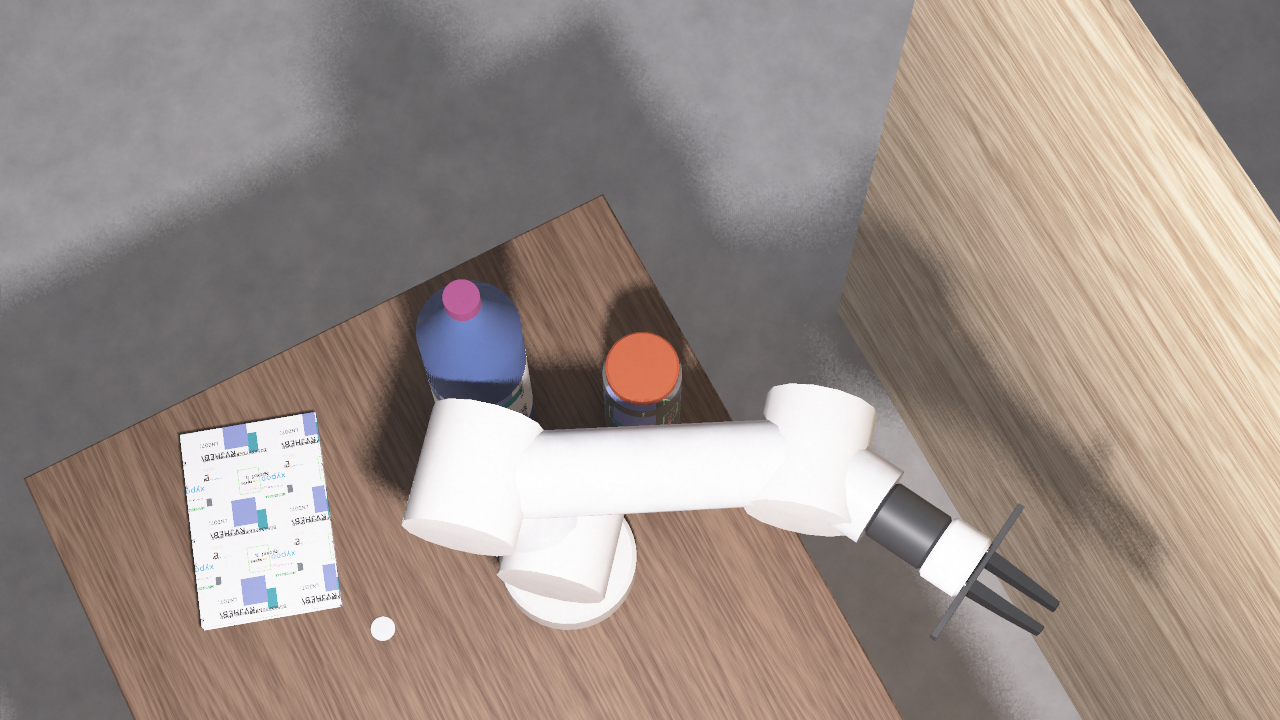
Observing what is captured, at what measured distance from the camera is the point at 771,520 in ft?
5.948

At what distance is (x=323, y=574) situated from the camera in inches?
76.71

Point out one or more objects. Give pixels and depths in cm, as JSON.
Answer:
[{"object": "book", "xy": [260, 521], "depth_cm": 196.4}, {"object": "coin", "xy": [382, 628], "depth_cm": 194.1}]

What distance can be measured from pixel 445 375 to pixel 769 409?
27.1 centimetres

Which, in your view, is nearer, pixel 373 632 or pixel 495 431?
pixel 495 431

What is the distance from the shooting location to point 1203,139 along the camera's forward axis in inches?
65.03

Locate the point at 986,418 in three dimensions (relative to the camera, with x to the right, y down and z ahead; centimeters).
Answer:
(40.2, 6.8, 249.3)

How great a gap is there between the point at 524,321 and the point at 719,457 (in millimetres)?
355

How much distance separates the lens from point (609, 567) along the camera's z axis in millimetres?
1825

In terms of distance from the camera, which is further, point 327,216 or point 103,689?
point 327,216

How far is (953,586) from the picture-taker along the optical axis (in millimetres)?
1755

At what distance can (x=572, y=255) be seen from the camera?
6.758ft

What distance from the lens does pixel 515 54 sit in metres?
3.019

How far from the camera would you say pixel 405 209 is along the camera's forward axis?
2.943 meters

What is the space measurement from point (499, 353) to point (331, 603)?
1.072ft

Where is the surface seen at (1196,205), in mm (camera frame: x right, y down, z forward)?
(441, -122, 1702)

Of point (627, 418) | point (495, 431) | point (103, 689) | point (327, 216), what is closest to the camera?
point (495, 431)

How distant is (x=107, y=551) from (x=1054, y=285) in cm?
93.0
